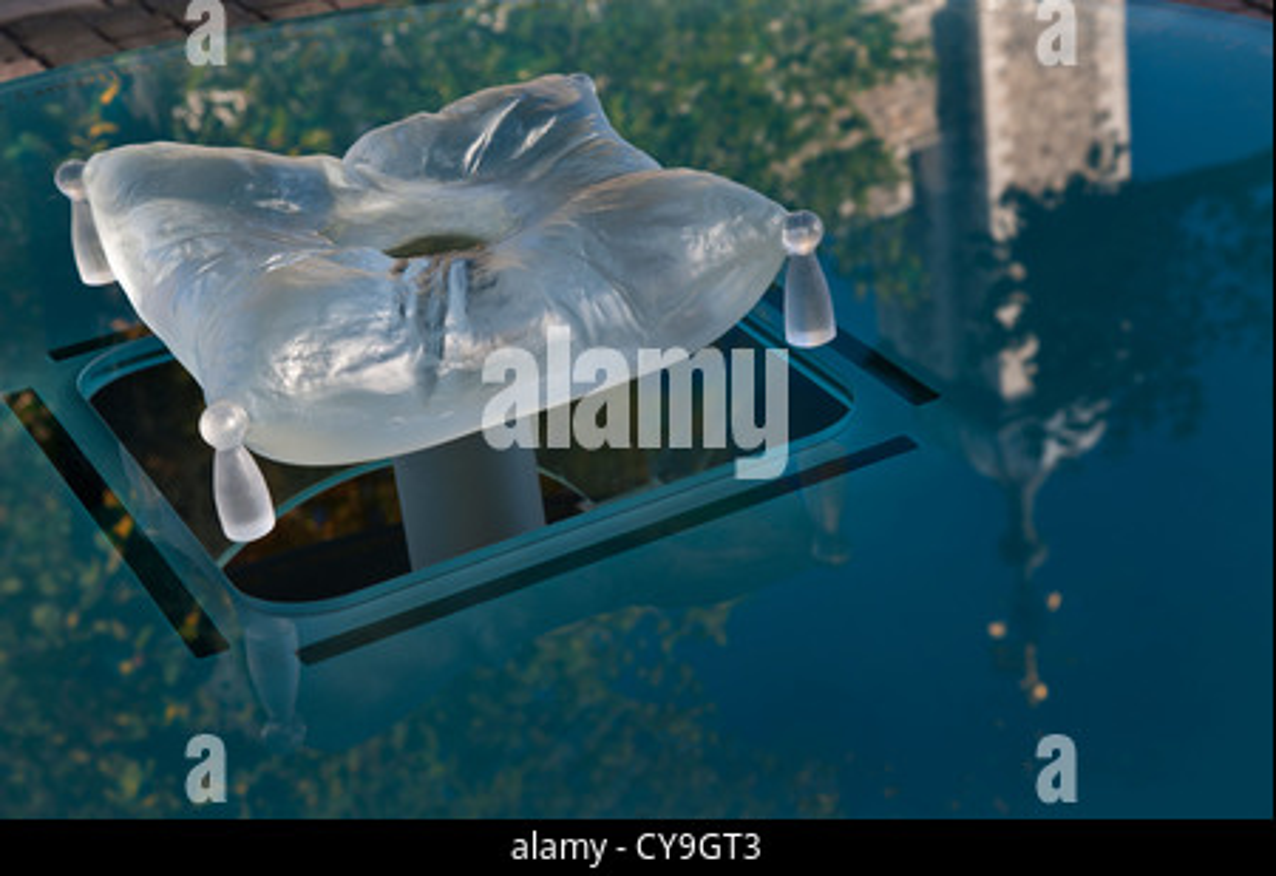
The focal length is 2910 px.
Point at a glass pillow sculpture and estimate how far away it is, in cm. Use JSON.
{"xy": [421, 270], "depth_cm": 223.0}
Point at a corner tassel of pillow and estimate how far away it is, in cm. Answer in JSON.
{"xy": [236, 474], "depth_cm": 210.4}
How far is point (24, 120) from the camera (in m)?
2.87
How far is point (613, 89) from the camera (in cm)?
283.2
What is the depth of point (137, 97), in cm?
290.7
